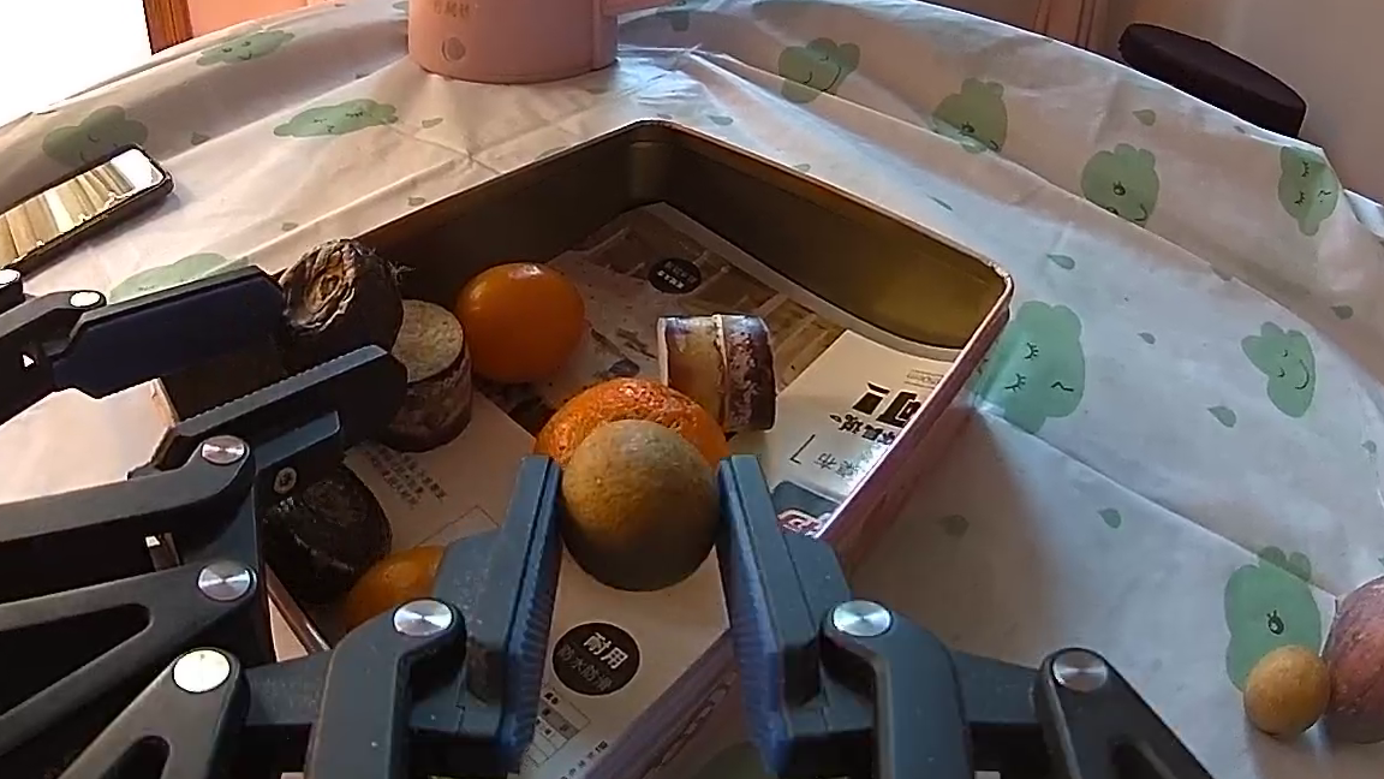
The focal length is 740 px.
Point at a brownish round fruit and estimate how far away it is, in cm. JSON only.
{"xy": [639, 495], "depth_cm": 10.3}
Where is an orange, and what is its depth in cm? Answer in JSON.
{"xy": [519, 316], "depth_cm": 20.1}
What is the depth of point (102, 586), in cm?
7.1
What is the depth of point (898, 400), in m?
0.209
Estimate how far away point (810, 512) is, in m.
0.178
